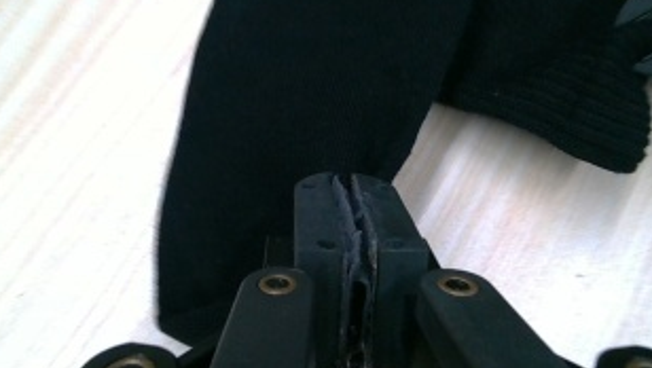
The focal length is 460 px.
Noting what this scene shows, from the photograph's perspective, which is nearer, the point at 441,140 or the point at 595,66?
the point at 595,66

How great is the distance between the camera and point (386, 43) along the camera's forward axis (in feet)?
0.456

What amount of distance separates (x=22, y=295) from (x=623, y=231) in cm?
17.2

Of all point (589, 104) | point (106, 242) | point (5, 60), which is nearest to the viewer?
point (589, 104)

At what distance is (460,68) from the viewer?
0.136m

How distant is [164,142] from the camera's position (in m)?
0.140

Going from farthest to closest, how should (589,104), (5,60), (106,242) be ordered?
1. (5,60)
2. (106,242)
3. (589,104)

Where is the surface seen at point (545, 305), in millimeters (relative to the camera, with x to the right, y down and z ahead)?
(59, 33, 126)

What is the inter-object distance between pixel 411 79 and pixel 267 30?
4.9 cm

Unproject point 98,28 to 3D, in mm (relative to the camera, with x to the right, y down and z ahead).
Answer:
(-79, -54, 156)

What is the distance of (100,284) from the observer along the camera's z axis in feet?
0.418

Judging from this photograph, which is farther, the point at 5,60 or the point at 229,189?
the point at 5,60

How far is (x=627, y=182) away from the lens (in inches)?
5.39

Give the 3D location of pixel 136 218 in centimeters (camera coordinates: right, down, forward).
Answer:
(-5.6, 1.0, 13.4)

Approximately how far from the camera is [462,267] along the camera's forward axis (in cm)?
12.8

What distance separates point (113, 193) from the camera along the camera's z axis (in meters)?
0.137

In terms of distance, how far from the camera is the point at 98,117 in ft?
0.476

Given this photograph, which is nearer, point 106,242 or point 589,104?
point 589,104

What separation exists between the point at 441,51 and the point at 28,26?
14.1 cm

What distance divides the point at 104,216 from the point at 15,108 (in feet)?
0.170

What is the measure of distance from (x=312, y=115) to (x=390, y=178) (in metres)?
0.029

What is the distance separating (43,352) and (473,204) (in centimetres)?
12.8

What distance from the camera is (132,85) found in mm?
149
